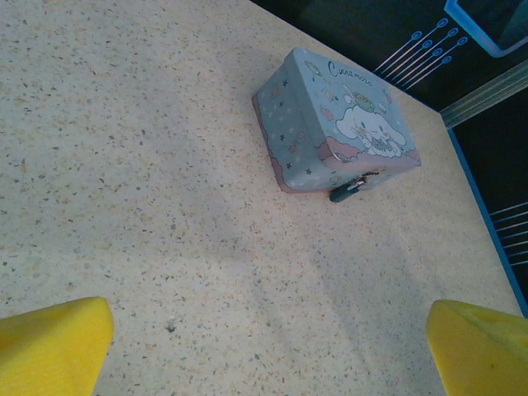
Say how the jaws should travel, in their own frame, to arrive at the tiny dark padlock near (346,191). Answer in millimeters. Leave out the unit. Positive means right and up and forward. 87, -86, 259
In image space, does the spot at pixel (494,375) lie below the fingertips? yes
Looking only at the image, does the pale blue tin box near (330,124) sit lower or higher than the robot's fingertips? higher
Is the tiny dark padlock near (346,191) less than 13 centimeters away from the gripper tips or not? no
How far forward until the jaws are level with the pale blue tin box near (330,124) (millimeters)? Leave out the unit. 227
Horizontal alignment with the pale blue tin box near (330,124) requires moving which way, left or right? right
